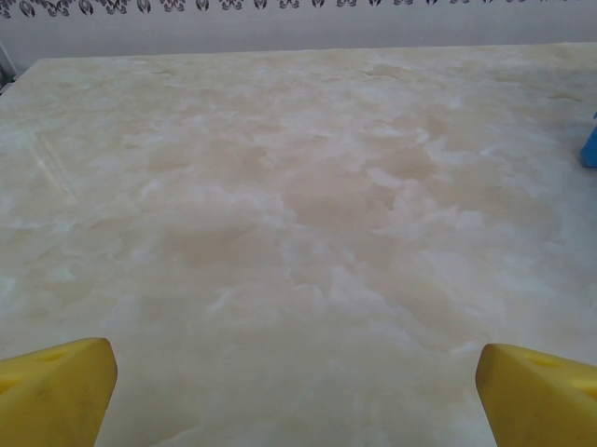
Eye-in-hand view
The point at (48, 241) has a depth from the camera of 21.7 cm.
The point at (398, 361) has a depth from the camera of 16.5 cm.
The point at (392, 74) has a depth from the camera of 35.5 cm.
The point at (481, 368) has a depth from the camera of 9.3 cm.
